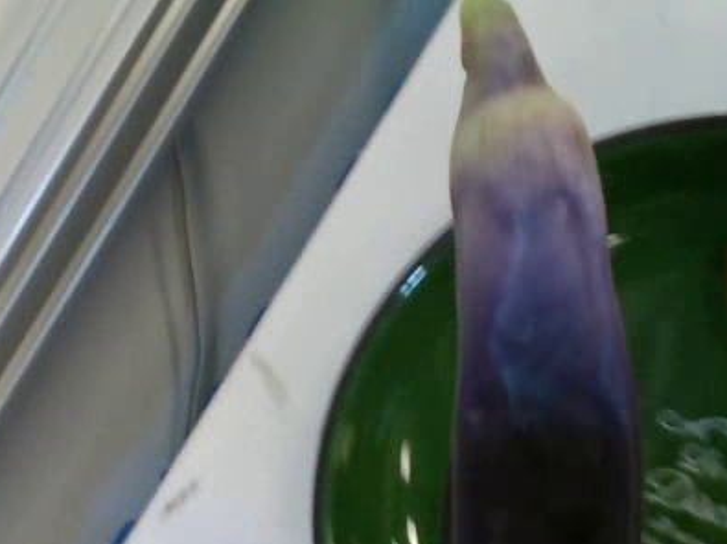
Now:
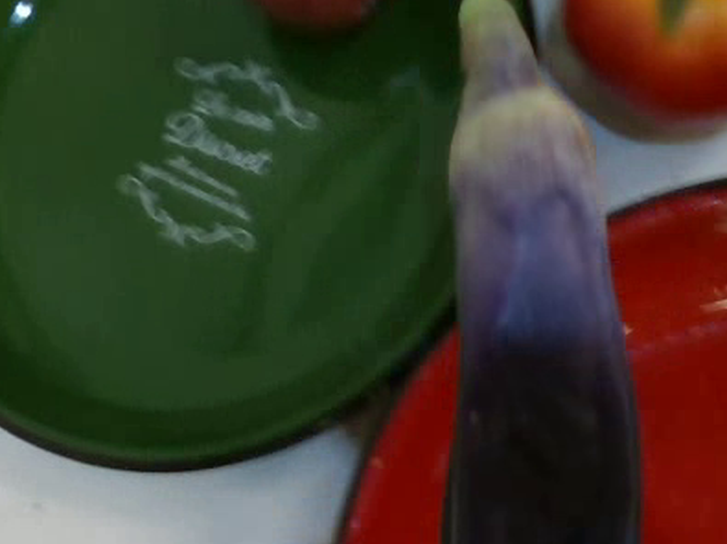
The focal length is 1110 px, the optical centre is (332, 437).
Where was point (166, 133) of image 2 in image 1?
[646, 490]
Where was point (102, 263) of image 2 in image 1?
out of view
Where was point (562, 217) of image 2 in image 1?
moved
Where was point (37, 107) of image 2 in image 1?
hidden
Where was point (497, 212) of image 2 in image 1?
moved
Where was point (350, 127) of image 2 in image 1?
out of view
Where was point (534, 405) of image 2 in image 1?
moved
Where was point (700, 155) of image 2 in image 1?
out of view
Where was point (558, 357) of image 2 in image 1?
moved
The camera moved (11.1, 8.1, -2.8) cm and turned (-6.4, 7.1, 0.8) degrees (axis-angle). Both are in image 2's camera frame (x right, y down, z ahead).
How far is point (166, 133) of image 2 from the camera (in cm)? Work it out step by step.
In image 1: (646, 490)
Lens distortion: small
With the camera's turn undone = (646, 490) rotated by (6.4, -7.1, -0.8) degrees = (502, 363)
Disparity in x = 502 - 166 = 336 px
Pixels from centre = 502 - 332 = 170 px
Depth = (focal length * move right - pixels from centre * move ahead) / disparity = (1110 * 11.1 - 170 * (-2.8)) / 336 = (12321 - (-476)) / 336 = 12797 / 336 = 38.1 cm
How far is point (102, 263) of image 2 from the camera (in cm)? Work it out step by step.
In image 1: out of view, so can't triangulate
Estimated depth ~ 38.5 cm
